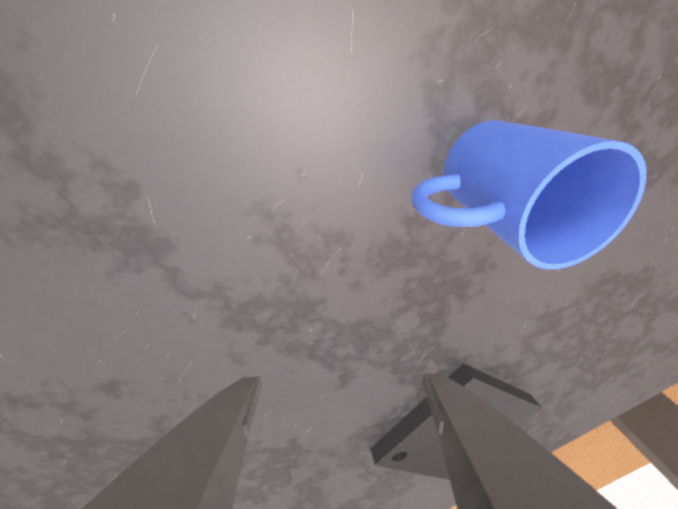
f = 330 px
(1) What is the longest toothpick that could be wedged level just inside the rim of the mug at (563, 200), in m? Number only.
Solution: 0.064
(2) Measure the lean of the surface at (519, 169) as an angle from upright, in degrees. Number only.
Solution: 2
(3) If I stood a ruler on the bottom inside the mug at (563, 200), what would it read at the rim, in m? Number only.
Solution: 0.087
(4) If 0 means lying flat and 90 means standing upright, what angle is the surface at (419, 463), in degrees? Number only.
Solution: 0
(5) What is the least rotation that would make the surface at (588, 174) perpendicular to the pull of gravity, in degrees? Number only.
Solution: 87
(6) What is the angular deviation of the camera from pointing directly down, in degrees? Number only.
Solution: 33
